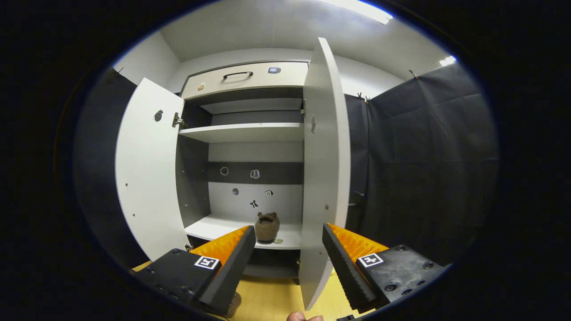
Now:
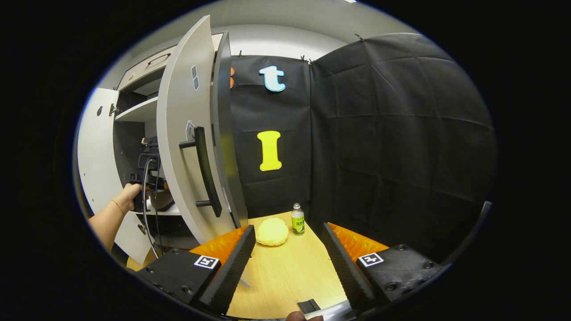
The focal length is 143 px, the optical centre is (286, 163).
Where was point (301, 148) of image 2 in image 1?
[357, 190]
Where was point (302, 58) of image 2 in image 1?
[359, 95]
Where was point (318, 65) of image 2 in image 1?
[375, 105]
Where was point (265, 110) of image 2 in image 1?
hidden
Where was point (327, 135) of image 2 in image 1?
[383, 179]
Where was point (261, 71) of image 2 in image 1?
hidden
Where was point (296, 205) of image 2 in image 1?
hidden
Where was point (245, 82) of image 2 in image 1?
hidden
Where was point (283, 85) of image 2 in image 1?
hidden
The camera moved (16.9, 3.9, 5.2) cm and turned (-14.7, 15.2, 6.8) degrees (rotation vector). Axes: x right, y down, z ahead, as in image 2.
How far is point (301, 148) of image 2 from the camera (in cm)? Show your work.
Same point in image 1: (357, 190)
Lens distortion: too large to triangulate
Estimated depth ≈ 117.6 cm
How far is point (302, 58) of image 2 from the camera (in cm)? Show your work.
Same point in image 1: (359, 95)
Lens distortion: too large to triangulate
Estimated depth ≈ 102.3 cm
